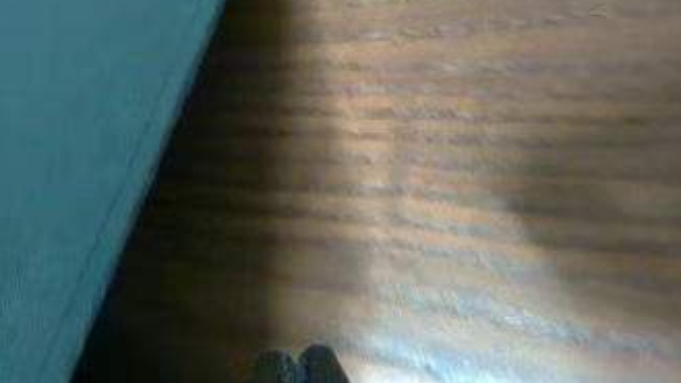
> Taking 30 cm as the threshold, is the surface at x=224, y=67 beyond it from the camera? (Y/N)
N.
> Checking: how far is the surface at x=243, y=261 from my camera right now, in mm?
From the viewpoint of this photo, the surface at x=243, y=261 is 176 mm away.
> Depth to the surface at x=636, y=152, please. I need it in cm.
The surface at x=636, y=152 has a depth from the camera of 14 cm.
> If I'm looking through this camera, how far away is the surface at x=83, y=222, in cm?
The surface at x=83, y=222 is at a depth of 13 cm.
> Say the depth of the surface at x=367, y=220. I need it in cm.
Along the camera's viewing axis, the surface at x=367, y=220 is 16 cm out.
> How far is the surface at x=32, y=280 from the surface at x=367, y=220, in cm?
A string stretched from the surface at x=32, y=280 to the surface at x=367, y=220 would measure 8 cm.
